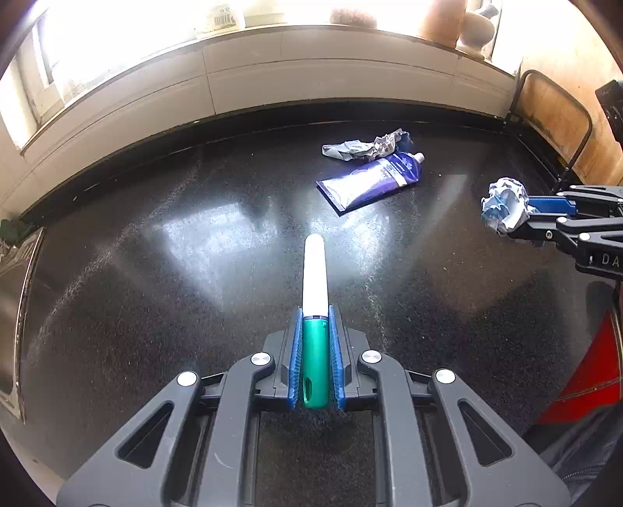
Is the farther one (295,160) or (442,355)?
(295,160)

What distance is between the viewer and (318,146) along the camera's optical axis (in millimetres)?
320

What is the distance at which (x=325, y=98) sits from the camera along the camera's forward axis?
0.338 metres

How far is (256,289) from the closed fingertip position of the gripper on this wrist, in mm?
88

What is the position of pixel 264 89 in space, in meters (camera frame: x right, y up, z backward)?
(-0.074, 0.252, -0.302)

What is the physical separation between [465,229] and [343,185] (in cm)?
15.9

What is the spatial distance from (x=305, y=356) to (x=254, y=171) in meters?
0.251

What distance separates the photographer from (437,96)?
35.5 cm

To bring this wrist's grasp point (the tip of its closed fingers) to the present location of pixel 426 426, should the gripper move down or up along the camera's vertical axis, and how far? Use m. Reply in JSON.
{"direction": "down", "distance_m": 0.020}

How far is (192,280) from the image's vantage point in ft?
0.679

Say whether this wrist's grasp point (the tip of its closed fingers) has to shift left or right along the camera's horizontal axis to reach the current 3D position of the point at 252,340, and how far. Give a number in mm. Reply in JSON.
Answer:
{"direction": "left", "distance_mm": 48}

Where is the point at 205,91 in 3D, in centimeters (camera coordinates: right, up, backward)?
(-16.2, 24.3, -27.4)

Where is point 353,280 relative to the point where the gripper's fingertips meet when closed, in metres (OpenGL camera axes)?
(0.037, 0.010, -0.079)

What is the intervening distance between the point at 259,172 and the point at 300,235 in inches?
4.54

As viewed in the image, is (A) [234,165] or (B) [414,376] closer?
(B) [414,376]

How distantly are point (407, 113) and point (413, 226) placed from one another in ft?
0.897

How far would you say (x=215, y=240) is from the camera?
0.761ft

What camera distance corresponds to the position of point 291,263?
218 millimetres

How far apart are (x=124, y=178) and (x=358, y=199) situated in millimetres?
384

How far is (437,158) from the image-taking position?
321mm

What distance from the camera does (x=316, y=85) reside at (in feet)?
1.035

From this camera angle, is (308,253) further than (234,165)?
No

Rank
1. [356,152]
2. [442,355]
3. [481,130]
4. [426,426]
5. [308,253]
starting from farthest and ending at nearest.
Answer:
[481,130] → [356,152] → [442,355] → [308,253] → [426,426]

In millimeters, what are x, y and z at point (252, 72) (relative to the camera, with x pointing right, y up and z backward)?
(-88, 266, -272)

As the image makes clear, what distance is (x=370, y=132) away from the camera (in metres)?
0.350

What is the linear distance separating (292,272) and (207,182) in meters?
0.174

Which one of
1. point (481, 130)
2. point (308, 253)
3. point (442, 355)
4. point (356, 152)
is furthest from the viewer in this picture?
point (481, 130)
